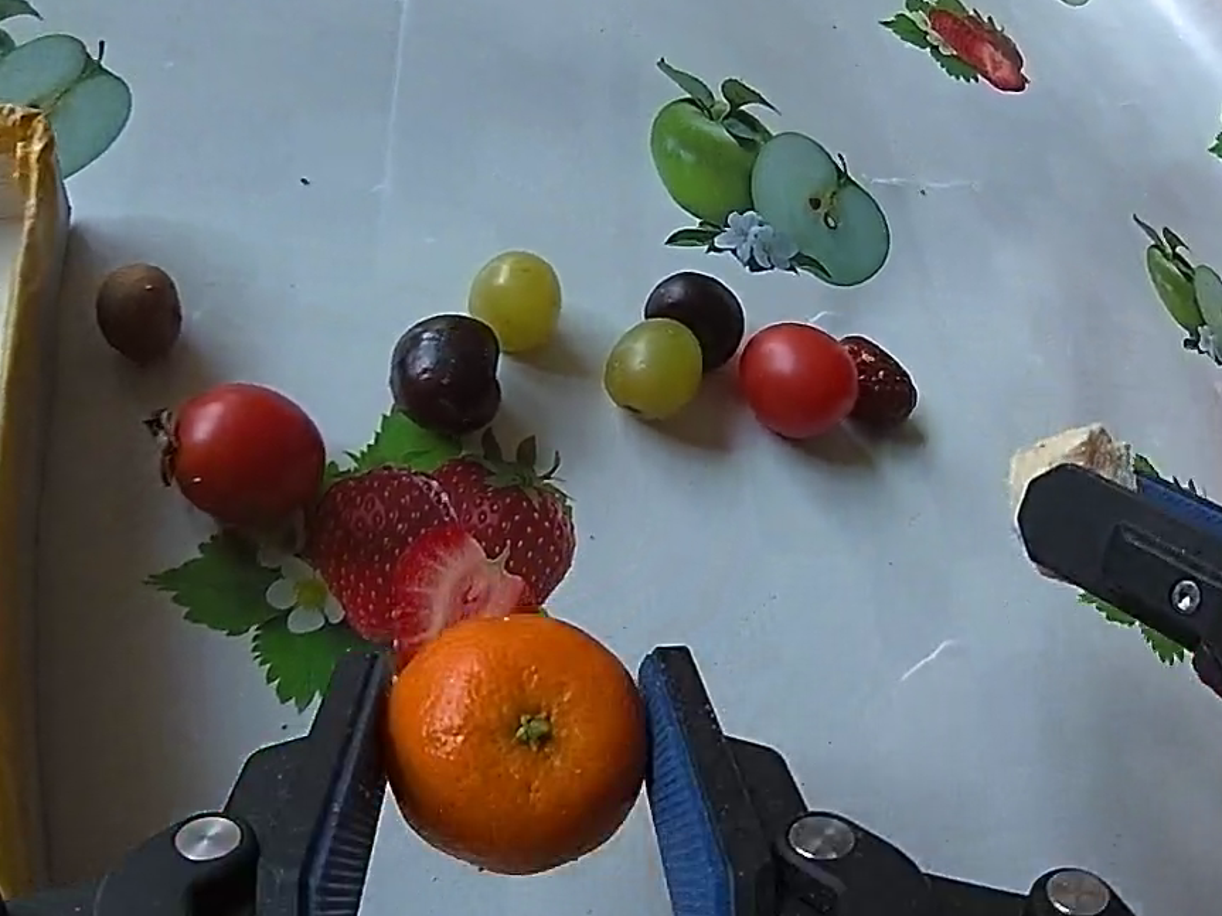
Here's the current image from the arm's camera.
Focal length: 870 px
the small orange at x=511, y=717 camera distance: 10.2 cm.
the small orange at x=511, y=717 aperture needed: 3.2 cm.
